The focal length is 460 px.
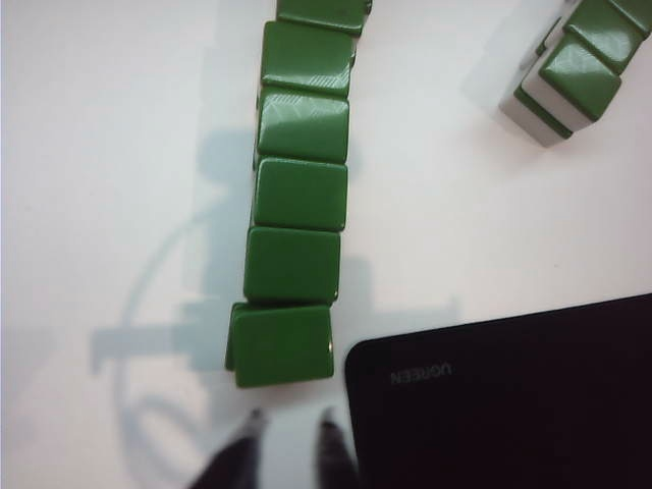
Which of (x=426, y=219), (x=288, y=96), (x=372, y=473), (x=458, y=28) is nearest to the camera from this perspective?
(x=288, y=96)

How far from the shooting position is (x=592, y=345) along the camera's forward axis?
284 millimetres

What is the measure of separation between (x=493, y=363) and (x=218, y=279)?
0.163m

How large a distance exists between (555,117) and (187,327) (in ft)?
0.784

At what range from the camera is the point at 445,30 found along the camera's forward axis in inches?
11.66

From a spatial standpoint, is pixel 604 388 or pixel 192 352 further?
pixel 604 388

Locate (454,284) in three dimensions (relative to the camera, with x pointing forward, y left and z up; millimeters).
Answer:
(274, -71, -23)

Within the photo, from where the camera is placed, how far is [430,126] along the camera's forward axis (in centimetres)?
28.5

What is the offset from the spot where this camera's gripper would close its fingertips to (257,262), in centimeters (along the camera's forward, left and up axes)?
(11.2, 2.5, 3.0)

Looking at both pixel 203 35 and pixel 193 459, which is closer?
pixel 193 459

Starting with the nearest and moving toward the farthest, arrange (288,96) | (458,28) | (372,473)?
1. (288,96)
2. (372,473)
3. (458,28)

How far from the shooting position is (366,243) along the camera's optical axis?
0.266 meters

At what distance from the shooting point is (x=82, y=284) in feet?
0.758

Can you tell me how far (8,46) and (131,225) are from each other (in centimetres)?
11.3

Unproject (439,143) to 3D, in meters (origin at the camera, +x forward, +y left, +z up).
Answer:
(0.285, -0.064, 0.063)

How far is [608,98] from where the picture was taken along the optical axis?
0.854ft

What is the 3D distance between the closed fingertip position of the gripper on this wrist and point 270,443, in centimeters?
16.0

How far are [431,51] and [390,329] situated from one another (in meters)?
0.175

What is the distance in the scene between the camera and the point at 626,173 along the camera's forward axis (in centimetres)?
31.1

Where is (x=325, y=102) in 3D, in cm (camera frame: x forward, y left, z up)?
(22.4, 0.4, 6.9)

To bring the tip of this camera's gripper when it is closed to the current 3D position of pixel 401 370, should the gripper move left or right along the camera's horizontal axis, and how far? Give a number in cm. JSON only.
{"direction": "right", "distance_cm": 4.6}

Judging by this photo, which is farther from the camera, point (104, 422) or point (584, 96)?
point (584, 96)

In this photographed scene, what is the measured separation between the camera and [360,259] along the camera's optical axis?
264mm

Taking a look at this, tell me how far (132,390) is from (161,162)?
0.117m

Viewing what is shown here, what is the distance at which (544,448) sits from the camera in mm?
268

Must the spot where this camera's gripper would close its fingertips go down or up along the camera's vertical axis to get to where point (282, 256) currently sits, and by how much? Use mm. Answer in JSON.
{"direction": "up", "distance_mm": 33}

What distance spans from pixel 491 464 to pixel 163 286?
0.669 feet
